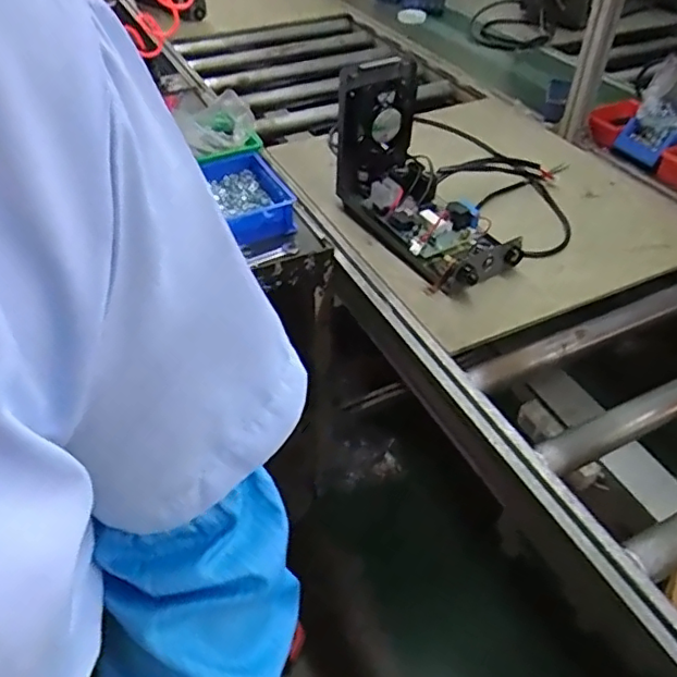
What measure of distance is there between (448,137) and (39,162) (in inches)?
52.61

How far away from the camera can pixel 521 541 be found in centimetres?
146.8

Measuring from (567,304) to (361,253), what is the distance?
35.0cm

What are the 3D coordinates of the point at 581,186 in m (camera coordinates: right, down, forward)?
(0.474, -0.296, 1.195)

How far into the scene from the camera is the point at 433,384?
85.7cm

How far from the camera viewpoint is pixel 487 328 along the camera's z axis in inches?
35.31

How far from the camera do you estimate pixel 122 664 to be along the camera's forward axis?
32.6 centimetres

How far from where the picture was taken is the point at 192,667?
307mm

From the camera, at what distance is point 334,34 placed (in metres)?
2.224

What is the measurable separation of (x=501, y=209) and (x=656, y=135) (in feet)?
1.348

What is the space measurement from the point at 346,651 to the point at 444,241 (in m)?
0.882

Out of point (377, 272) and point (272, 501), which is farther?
point (377, 272)

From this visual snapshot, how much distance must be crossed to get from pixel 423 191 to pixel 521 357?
401mm

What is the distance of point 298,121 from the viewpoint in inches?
64.49

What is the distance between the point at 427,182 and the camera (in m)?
1.105

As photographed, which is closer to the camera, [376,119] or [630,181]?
[376,119]

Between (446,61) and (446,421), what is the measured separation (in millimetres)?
1245

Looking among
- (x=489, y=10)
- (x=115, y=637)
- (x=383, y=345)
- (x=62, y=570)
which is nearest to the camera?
(x=62, y=570)

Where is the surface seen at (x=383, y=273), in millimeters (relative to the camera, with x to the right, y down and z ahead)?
(76, -108, 1026)

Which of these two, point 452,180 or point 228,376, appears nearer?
point 228,376

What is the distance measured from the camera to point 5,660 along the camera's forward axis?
0.165 meters

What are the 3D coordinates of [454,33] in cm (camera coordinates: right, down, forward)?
(37.7, -99.2, 199.3)

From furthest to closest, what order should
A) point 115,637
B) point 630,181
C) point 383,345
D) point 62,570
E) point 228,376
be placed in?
point 630,181, point 383,345, point 115,637, point 228,376, point 62,570
